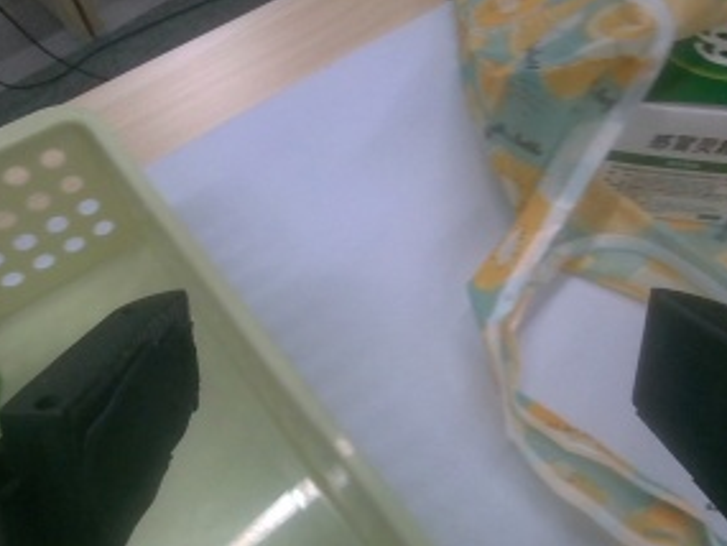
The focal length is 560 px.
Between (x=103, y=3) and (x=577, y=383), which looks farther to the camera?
(x=103, y=3)

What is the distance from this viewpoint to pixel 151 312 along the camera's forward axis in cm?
8.7

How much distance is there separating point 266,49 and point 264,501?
0.979ft

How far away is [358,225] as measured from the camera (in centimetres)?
28.9

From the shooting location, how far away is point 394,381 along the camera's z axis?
9.78 inches

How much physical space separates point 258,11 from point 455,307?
28.0 cm

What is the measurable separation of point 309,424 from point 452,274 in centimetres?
13.2

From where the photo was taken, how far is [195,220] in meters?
0.292

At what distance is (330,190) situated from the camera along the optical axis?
0.301m

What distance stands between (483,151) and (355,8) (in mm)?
175

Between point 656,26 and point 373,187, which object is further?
point 373,187

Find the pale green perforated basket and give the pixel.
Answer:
(243, 348)

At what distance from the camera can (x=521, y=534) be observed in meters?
0.217

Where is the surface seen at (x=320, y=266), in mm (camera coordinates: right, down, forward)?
(-22, -3, 277)

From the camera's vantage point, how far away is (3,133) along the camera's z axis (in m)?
0.212

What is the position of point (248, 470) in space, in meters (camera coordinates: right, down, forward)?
(-0.047, 0.082, 0.226)

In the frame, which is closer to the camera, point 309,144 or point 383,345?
point 383,345

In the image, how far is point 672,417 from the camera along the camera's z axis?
0.086 m
